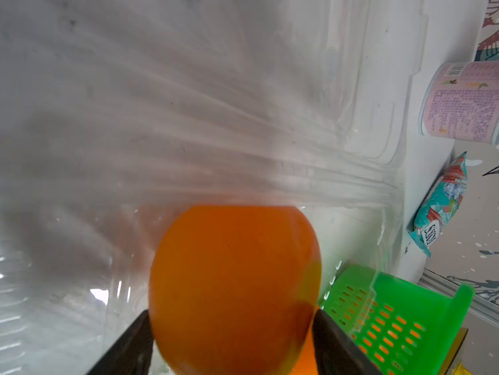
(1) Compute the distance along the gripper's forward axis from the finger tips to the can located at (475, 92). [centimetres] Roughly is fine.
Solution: 17 cm forward.
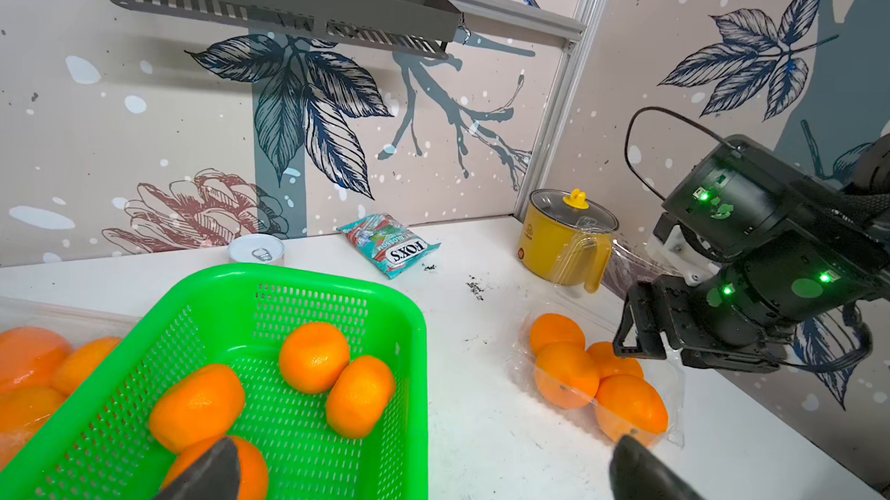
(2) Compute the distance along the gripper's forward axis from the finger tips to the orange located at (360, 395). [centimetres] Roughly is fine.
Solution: 19 cm forward.
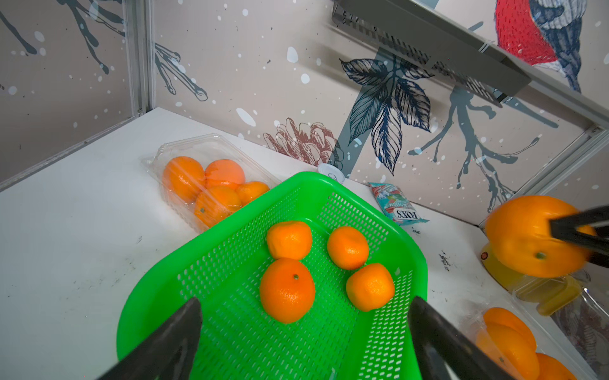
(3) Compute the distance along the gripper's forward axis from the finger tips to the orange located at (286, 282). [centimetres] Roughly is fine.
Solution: 13 cm forward.
